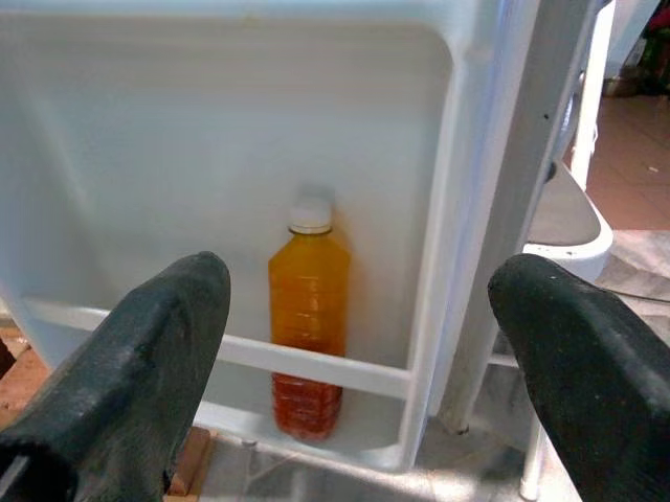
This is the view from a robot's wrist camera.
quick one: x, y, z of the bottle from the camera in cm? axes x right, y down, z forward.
(-2.0, 1.8, 29.9)
